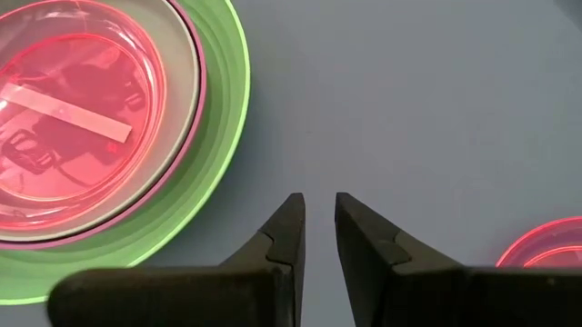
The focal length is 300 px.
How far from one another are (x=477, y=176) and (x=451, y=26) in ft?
0.43

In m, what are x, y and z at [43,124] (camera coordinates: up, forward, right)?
(0.027, 0.205, -0.174)

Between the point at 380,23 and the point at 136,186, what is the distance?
0.747 feet

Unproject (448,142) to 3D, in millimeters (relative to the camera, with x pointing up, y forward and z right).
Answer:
(16, 221, 120)

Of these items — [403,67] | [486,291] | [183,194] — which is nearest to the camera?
[486,291]

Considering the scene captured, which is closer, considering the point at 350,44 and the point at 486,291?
the point at 486,291

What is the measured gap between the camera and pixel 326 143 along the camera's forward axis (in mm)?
221

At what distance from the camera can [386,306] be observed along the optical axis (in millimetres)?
64

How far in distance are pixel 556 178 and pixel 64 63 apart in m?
0.37

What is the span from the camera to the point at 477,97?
230mm

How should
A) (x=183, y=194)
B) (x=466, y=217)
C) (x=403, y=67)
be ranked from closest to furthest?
(x=183, y=194) < (x=466, y=217) < (x=403, y=67)

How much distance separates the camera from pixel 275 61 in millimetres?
239

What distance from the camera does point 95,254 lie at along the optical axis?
17.1 cm

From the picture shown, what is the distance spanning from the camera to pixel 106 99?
212 millimetres

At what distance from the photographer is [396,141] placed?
22.1 cm

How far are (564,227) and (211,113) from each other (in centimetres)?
25.8

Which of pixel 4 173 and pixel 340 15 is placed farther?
pixel 340 15

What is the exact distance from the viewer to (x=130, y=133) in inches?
8.07

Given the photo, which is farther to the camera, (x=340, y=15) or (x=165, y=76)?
(x=340, y=15)

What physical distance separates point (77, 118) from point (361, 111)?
20.7 cm

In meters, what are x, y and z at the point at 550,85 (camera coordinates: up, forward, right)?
(0.062, 0.233, 0.208)

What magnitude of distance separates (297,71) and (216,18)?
0.07 m

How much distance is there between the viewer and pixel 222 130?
19.2 cm
